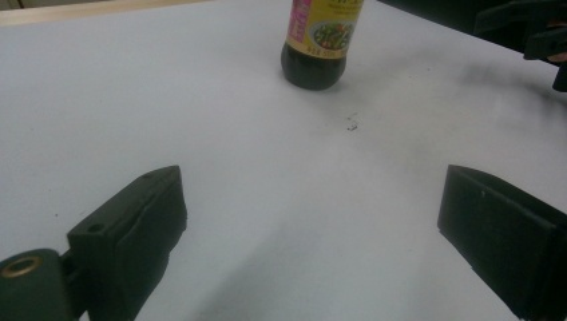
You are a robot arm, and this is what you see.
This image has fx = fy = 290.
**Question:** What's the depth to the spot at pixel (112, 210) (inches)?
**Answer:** 2.6 in

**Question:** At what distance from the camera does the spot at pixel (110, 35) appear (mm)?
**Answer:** 303 mm

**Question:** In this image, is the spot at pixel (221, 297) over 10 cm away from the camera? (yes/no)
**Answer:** Yes

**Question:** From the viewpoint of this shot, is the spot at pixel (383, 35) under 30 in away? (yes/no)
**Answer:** Yes

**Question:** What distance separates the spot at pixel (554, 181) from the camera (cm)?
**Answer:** 25.0 cm

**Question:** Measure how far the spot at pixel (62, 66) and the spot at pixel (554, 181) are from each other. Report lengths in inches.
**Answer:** 17.3 in

